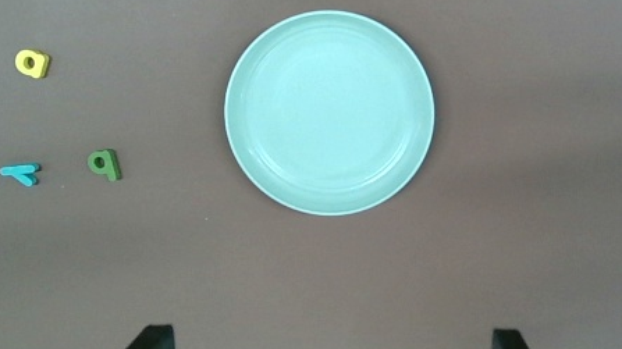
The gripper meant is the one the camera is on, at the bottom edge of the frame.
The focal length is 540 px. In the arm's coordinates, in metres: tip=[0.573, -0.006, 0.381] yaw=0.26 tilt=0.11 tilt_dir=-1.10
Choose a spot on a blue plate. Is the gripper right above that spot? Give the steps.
Blue plate: at (329, 100)
Spot straight below the gripper: (349, 120)
Gap right in the picture ≈ -0.020 m
Gap up in the picture ≈ 0.020 m
Picture right, in the arm's axes = (cos(yaw), sin(yaw)) = (cos(0.26), sin(0.26)) = (0.966, 0.257)
Picture up, in the arm's axes = (-sin(yaw), cos(yaw)) = (-0.257, 0.966)
Move = gap right * picture right + gap up * picture up = -0.020 * (0.966, 0.257) + 0.020 * (-0.257, 0.966) = (-0.024, 0.014) m
New position = tip + move = (0.573, -0.006) + (-0.024, 0.014) = (0.549, 0.008) m
Length of the move = sqrt((-0.024)^2 + 0.014^2) = 0.028 m
Lined up (within 0.02 m)? 0.028 >= 0.02, so no
